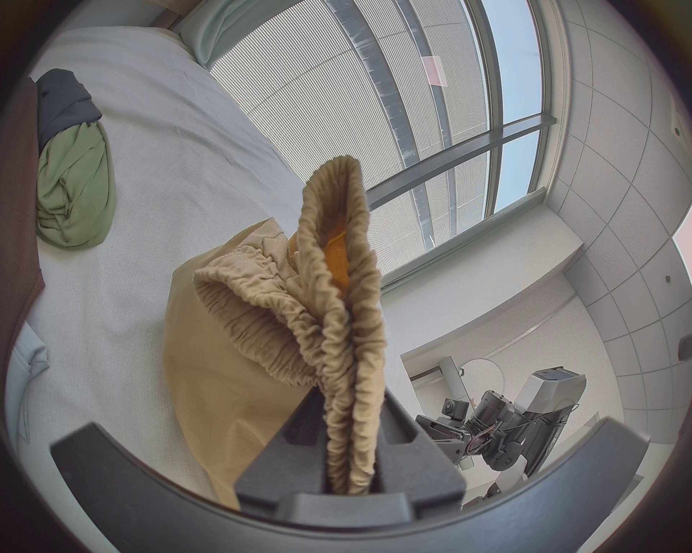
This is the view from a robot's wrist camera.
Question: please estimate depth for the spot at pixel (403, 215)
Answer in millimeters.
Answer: 1577 millimeters, roughly.

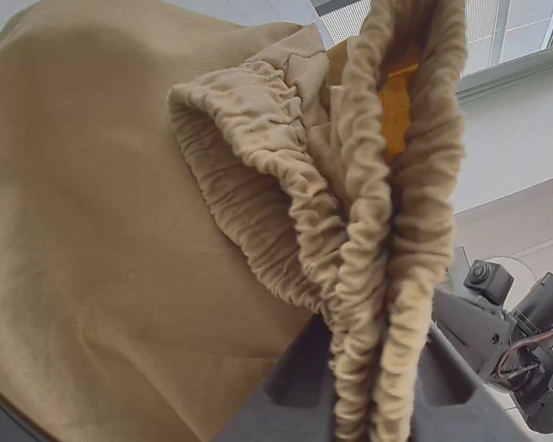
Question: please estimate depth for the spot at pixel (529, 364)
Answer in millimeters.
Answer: 199 millimeters, roughly.

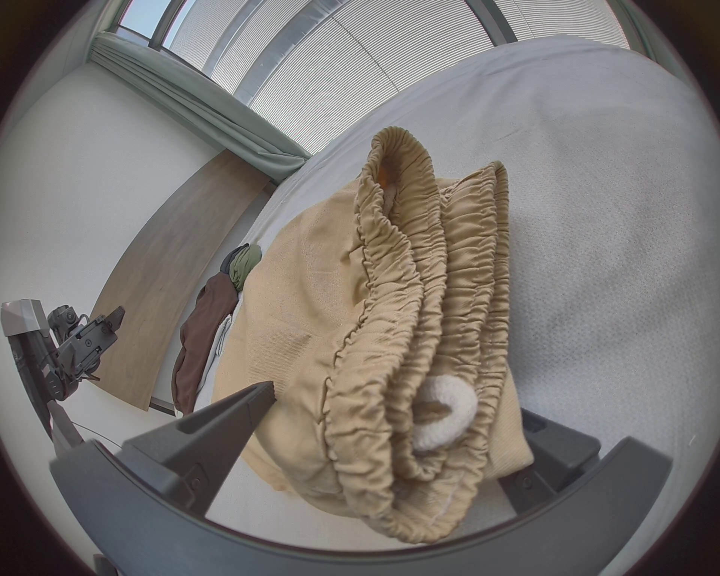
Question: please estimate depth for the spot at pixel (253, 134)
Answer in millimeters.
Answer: 886 millimeters, roughly.

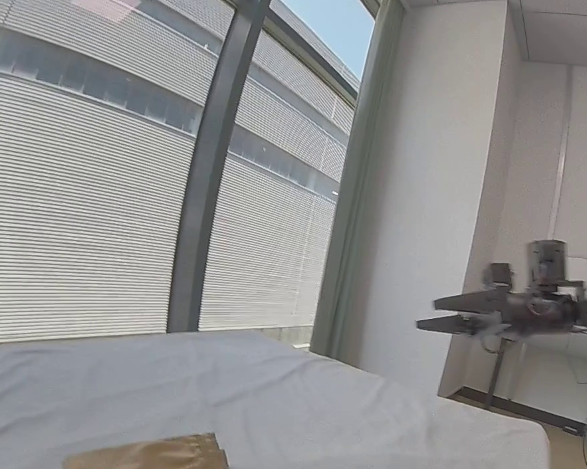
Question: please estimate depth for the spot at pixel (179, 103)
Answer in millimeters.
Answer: 1591 millimeters, roughly.

